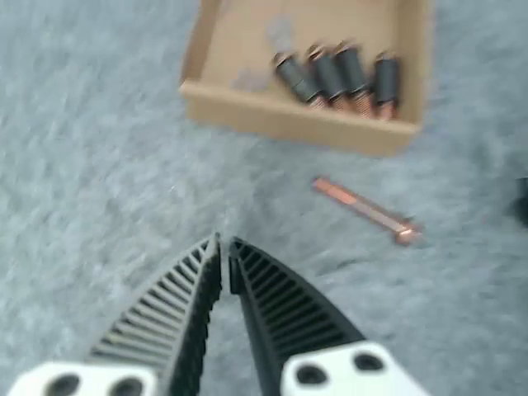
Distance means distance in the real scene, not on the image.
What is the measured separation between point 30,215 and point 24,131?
0.179ft

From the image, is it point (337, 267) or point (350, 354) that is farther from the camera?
point (337, 267)

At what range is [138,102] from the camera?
0.25m

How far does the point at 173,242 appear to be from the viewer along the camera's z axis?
0.731 ft

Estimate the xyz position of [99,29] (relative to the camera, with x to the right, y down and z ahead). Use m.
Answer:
(-0.107, -0.114, 0.257)

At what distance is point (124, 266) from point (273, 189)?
9.9 centimetres

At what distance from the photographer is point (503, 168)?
0.24 meters

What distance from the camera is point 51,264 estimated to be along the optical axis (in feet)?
0.70

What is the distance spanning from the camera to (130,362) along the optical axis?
79 mm

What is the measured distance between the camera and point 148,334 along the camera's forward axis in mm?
86

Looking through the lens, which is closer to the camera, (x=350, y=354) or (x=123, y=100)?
(x=350, y=354)

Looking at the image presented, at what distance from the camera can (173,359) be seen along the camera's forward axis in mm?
78

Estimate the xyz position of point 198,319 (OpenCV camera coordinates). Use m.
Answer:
(-0.015, 0.032, 0.098)

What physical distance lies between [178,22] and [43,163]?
133mm

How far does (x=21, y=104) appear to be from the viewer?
0.24 meters

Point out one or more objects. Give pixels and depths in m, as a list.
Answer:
- cardboard box (248, 118): 0.229 m
- lone copper bolt (364, 211): 0.228 m

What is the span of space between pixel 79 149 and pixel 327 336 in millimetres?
207
